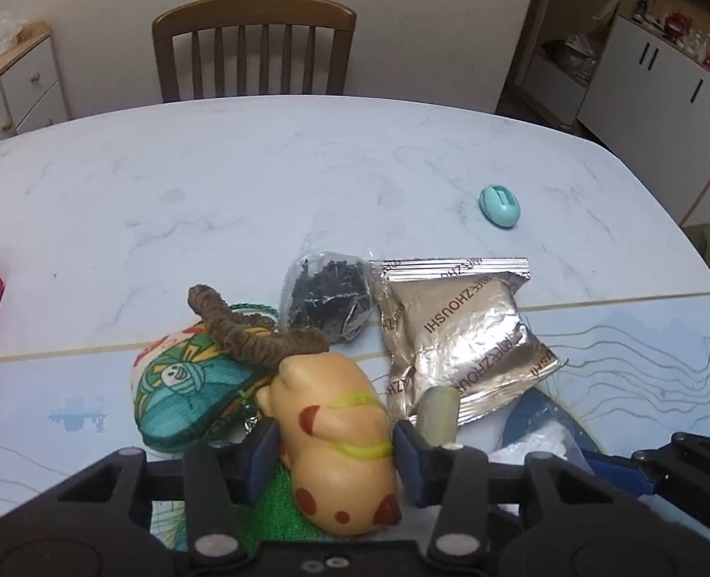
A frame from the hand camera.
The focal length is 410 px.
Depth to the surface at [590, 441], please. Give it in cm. Approximately 20.0 cm.
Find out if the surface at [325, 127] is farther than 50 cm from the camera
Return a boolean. False
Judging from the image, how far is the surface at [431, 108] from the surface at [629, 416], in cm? They're about 37.5 cm apart.
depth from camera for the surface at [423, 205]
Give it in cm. 31.0 cm or so.
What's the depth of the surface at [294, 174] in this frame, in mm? Approximately 314 mm.
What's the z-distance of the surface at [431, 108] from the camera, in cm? Estimated at 43.7 cm.
